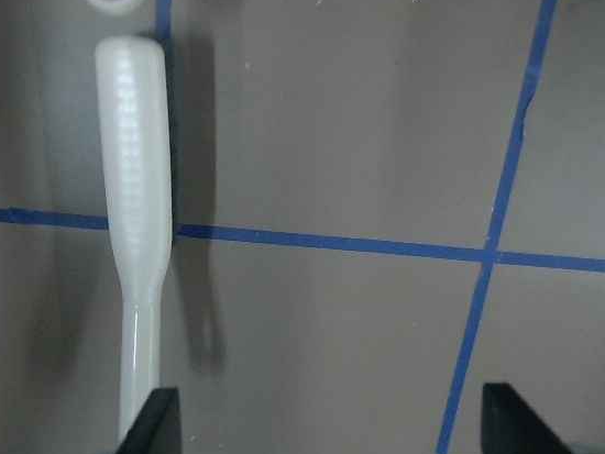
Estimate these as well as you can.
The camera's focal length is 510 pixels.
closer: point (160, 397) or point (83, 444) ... Point (160, 397)
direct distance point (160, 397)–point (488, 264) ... 303 millimeters
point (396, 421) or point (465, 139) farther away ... Point (396, 421)
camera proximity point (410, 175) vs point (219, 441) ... Point (410, 175)
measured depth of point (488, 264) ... 382 millimeters
